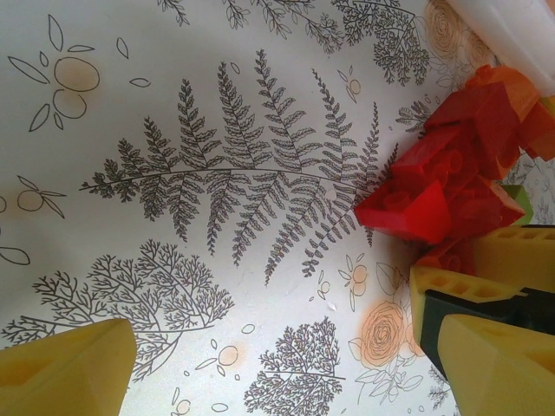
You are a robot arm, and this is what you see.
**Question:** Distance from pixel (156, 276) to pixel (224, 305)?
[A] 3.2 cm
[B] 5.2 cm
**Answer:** A

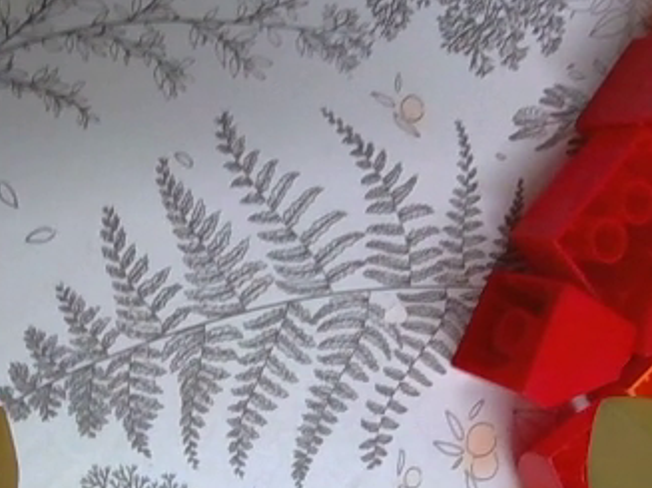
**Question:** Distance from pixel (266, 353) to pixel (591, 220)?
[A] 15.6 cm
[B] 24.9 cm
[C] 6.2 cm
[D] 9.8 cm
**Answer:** D

